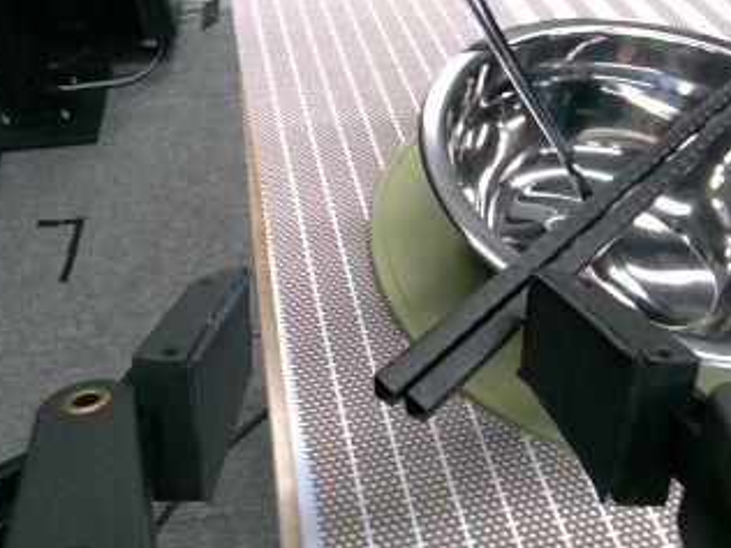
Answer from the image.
1. Tell me how far into the scene point [364, 137] sits, measured from the camera. In cm, please.
22.3 cm
2. Check whether the distance from the camera to point [704, 512] is below 11 cm. Reply YES or NO.
YES
3. How far away does point [21, 415] sit from the point where this was shot? In cm, please.
81.4 cm
4. Can you tell how far point [257, 204] is from the camera? In cm, please.
22.4 cm
5. Taking depth into account, what's the distance between point [237, 181] and point [364, 137]? In cm, please.
95.2 cm
